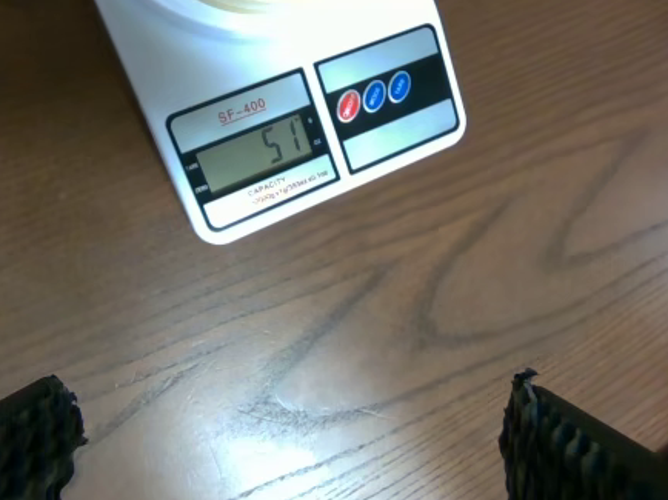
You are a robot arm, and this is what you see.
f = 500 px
Prompt: How far above or below the gripper's pointing line is the scale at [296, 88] in the wrist camera image? [inches]
Response: 1.3 inches up

Prompt: How far in front of the tool tip does the scale sit along the gripper's pointing direction, ignoring sideways offset? [inches]
Response: 6.5 inches

